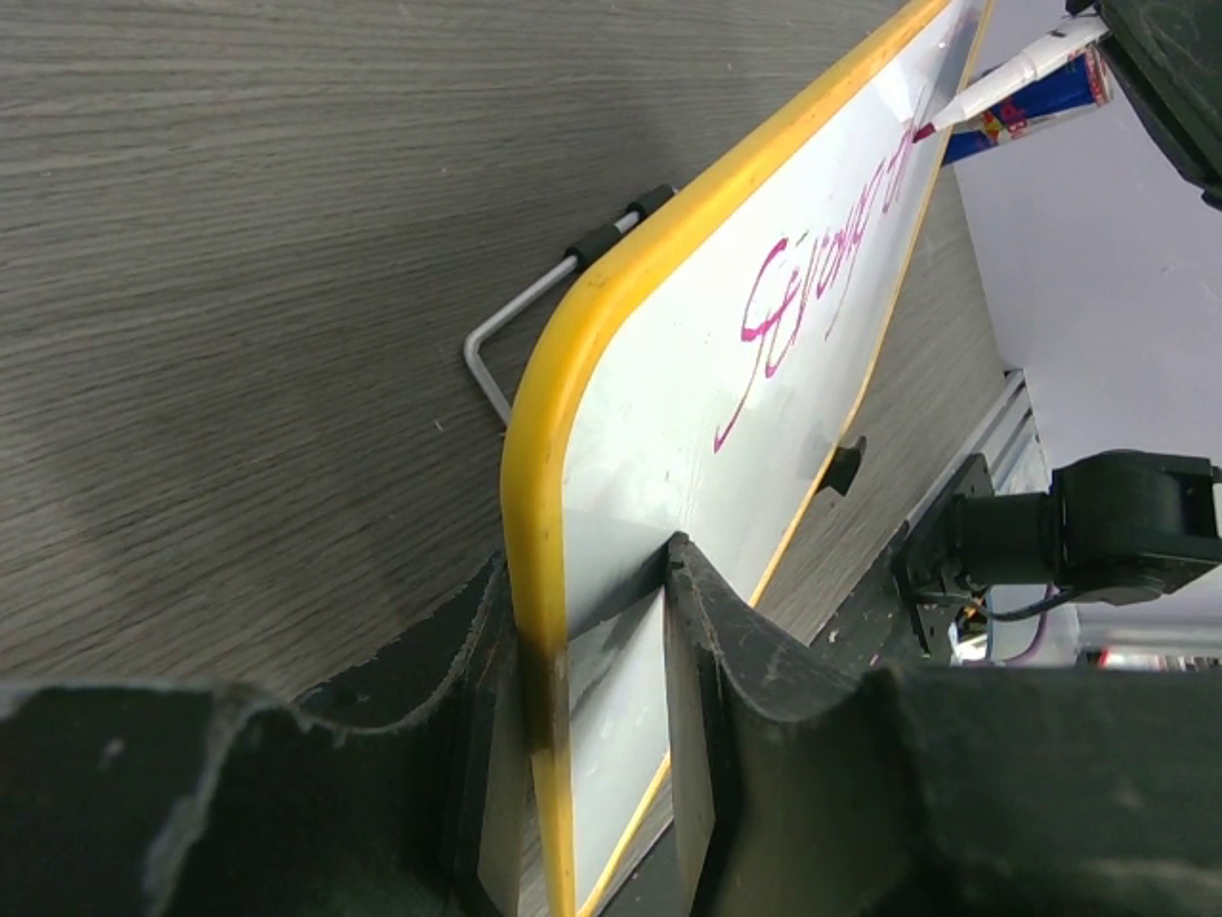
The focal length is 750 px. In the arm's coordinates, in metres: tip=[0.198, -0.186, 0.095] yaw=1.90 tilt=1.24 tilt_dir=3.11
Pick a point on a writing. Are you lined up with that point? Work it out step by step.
Writing: at (808, 266)
Where the gripper would land if it went straight down: (374, 572)
Offset right in the image ≈ 0.029 m
Offset up in the image ≈ 0.061 m
Image right, in the arm's axes = (cos(yaw), sin(yaw)) = (cos(1.90), sin(1.90)) = (-0.323, 0.946)
Image up, in the arm's axes = (-sin(yaw), cos(yaw)) = (-0.946, -0.323)
Move = offset right * image right + offset up * image up = 0.029 * (-0.323, 0.946) + 0.061 * (-0.946, -0.323) = (-0.067, 0.008) m
New position = tip + move = (0.198, -0.186) + (-0.067, 0.008) = (0.131, -0.178) m
Distance to move = sqrt((-0.067)^2 + 0.008^2) = 0.067 m
Lined up (within 0.02 m)? 0.067 >= 0.02, so no
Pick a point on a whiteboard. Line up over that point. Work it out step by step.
Whiteboard: at (694, 386)
Where the gripper would land if it went straight down: (374, 572)
Offset right in the image ≈ -0.018 m (as if seen from straight overhead; perspective puts the point's pixel right of the landing spot)
Offset up in the image ≈ 0.023 m
Image right, in the arm's axes = (cos(yaw), sin(yaw)) = (cos(1.90), sin(1.90)) = (-0.323, 0.946)
Image up, in the arm's axes = (-sin(yaw), cos(yaw)) = (-0.946, -0.323)
Move = offset right * image right + offset up * image up = -0.018 * (-0.323, 0.946) + 0.023 * (-0.946, -0.323) = (-0.016, -0.024) m
New position = tip + move = (0.198, -0.186) + (-0.016, -0.024) = (0.182, -0.210) m
Distance to move = sqrt((-0.016)^2 + (-0.024)^2) = 0.029 m
Already lined up (within 0.02 m)? 0.029 >= 0.02, so no
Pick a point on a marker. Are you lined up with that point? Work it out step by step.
Marker: at (1083, 29)
Where the gripper would land if it went straight down: (374, 572)
Offset right in the image ≈ 0.118 m
Offset up in the image ≈ 0.152 m
Image right, in the arm's axes = (cos(yaw), sin(yaw)) = (cos(1.90), sin(1.90)) = (-0.323, 0.946)
Image up, in the arm's axes = (-sin(yaw), cos(yaw)) = (-0.946, -0.323)
Move = offset right * image right + offset up * image up = 0.118 * (-0.323, 0.946) + 0.152 * (-0.946, -0.323) = (-0.182, 0.063) m
New position = tip + move = (0.198, -0.186) + (-0.182, 0.063) = (0.016, -0.123) m
Distance to move = sqrt((-0.182)^2 + 0.063^2) = 0.193 m
Lined up (within 0.02 m)? 0.193 >= 0.02, so no
